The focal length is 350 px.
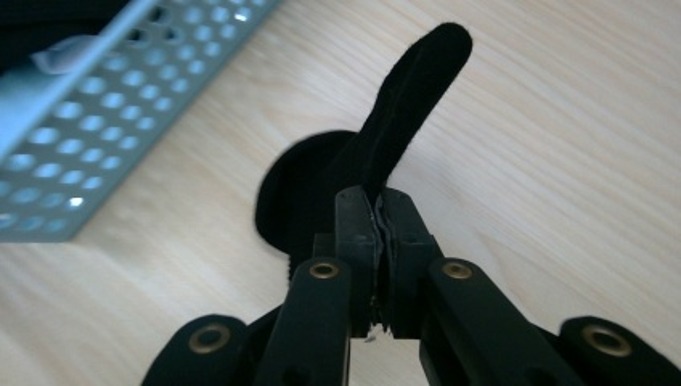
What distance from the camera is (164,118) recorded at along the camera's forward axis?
0.213 m

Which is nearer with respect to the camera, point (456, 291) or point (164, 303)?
point (456, 291)

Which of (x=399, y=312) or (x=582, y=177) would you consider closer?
(x=399, y=312)

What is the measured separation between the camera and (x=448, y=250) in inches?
8.35

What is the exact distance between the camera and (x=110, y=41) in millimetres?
148

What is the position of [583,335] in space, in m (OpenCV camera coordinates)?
(0.039, 0.023, 0.055)

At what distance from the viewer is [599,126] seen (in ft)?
0.744

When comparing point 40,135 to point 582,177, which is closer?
point 40,135

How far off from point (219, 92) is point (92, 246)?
12.4 cm

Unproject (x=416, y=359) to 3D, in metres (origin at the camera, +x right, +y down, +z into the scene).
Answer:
(0.044, 0.095, 0.199)

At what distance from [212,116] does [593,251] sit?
0.254m

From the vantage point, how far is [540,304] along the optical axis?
20.6cm

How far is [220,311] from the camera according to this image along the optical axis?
0.205m

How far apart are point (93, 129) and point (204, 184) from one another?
0.066m

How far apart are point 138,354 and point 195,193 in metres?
0.098

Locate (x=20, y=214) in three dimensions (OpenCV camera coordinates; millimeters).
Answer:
(-154, 11, 167)

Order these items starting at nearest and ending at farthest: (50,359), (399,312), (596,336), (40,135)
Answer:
(596,336) < (399,312) < (40,135) < (50,359)

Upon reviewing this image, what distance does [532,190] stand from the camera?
0.219m

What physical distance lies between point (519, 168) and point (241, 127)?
0.592 ft

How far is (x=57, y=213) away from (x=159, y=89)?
0.283 feet

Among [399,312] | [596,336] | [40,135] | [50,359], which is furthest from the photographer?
[50,359]

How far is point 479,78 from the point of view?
23.3cm

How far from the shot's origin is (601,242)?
0.697 feet
